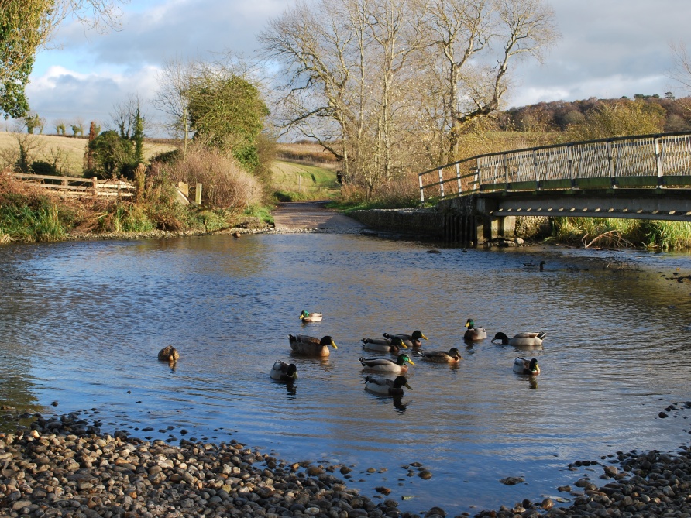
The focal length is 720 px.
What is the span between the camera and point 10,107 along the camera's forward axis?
82.5 feet

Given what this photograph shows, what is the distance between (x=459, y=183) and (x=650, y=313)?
17592mm

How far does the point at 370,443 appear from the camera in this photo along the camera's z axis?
22.1 feet

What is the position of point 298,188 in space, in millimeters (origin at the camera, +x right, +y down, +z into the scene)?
(-4038, -6068, 61734)

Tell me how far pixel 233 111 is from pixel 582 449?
40.6 metres

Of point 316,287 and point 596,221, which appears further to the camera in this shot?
point 596,221

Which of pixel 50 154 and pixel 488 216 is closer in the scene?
pixel 488 216

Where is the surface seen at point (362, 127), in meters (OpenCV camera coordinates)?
(1.13, -8.54, 46.55)

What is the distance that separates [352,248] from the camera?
26599 mm

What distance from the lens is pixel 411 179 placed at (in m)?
40.1

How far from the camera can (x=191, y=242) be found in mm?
28251

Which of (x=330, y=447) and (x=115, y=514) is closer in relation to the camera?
(x=115, y=514)

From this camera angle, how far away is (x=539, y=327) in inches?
494

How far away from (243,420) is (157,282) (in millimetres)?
10683

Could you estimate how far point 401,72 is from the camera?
45206 mm

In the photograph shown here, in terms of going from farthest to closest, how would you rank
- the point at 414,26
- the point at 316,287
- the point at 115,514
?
the point at 414,26
the point at 316,287
the point at 115,514

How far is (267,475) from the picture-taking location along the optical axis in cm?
574

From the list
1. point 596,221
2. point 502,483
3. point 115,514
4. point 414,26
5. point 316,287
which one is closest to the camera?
point 115,514

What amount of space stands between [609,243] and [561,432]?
21.3 meters

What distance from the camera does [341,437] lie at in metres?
6.86

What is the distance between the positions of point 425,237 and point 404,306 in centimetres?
1846

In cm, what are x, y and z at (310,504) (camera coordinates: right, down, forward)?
(-26, 178, 520)

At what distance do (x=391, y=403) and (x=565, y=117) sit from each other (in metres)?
67.1
